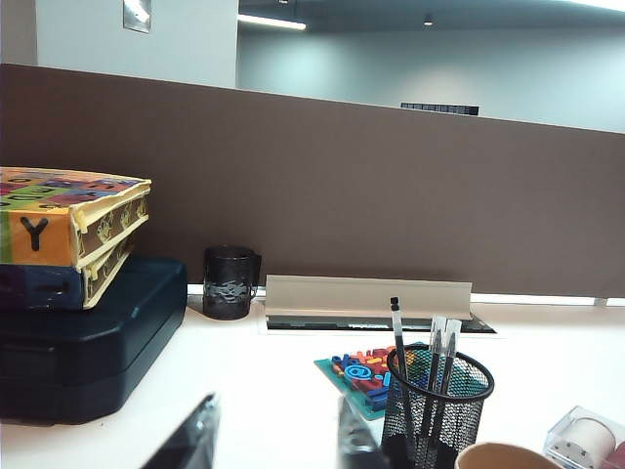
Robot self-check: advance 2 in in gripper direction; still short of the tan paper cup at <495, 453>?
yep

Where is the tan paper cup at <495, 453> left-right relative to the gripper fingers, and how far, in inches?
4.9 in to the right

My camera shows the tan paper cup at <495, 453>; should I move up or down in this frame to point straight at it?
down

